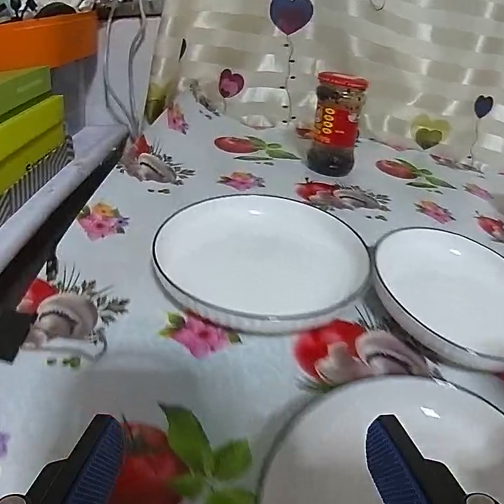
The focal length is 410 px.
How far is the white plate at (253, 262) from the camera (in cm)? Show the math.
Actual size ≈ 17.4 cm
Edges: (154, 264), (369, 264)
Apparent size = 369 − 154 = 215 px
Distance from the camera = focal length × actual size / apparent size = 410 × 17.4 / 215 = 33.2 cm
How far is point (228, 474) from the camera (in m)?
0.22
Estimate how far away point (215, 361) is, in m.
0.28
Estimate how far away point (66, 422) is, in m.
0.23
